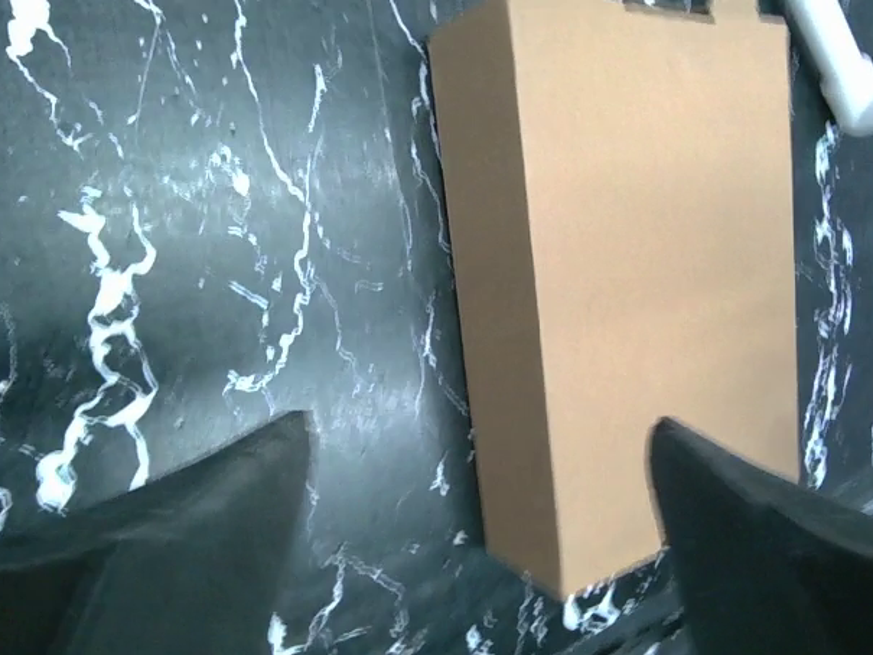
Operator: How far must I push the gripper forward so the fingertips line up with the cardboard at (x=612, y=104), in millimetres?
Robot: About 171 mm.
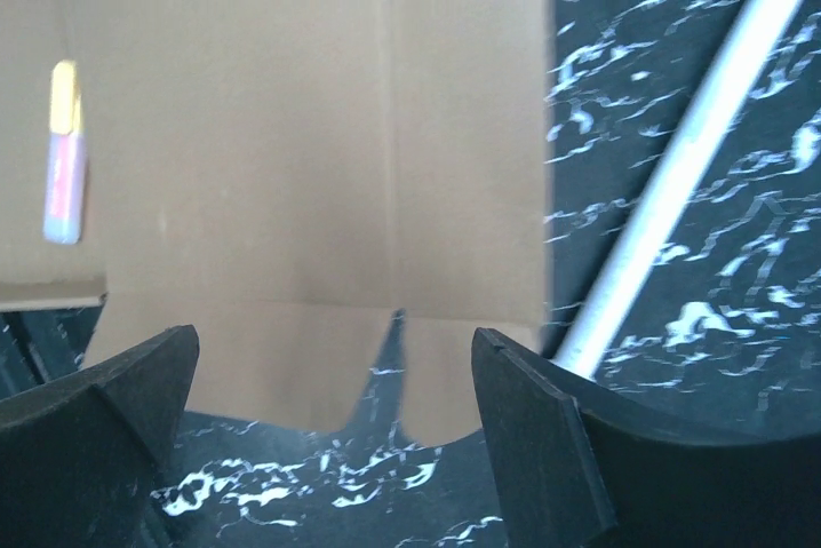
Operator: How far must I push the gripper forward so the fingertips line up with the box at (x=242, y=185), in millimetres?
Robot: About 108 mm.
